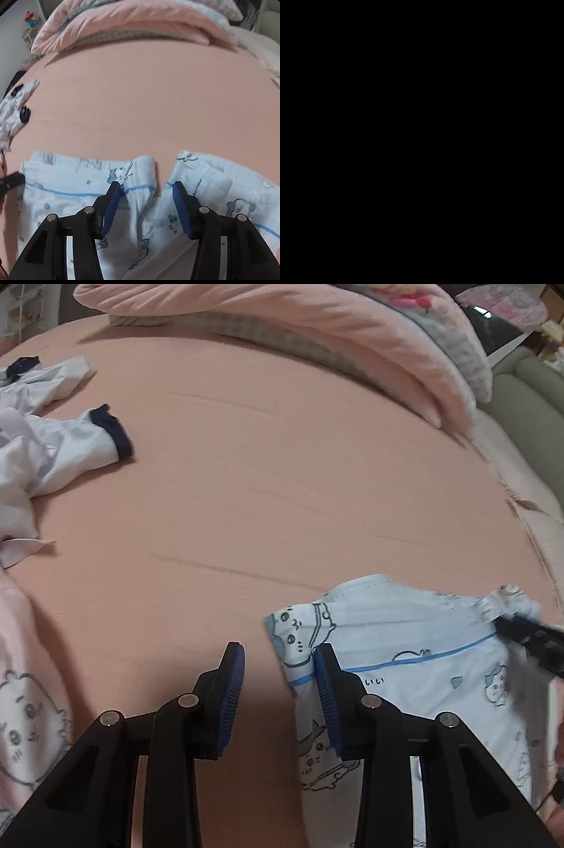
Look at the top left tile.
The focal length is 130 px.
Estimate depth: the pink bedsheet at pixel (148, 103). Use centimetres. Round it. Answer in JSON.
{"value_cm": 20}
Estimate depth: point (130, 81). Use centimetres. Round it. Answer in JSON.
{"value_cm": 24}
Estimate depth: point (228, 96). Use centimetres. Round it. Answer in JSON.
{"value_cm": 19}
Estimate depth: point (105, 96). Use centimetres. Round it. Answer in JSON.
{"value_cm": 23}
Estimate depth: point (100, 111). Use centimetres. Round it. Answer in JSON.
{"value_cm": 21}
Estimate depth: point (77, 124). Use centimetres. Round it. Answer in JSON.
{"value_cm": 21}
